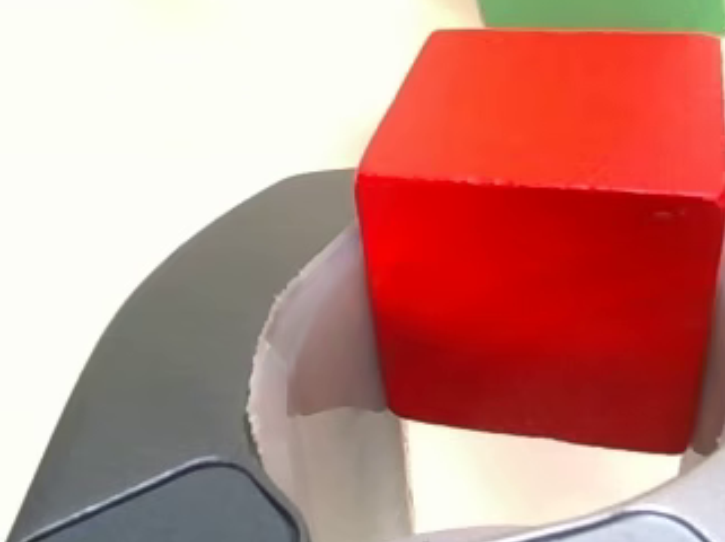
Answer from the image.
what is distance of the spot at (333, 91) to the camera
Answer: 21 centimetres
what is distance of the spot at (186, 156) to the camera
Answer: 23 centimetres
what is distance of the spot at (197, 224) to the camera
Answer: 24 centimetres
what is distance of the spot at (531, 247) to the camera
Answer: 9 centimetres
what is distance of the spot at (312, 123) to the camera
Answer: 21 centimetres
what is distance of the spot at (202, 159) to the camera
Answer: 23 centimetres
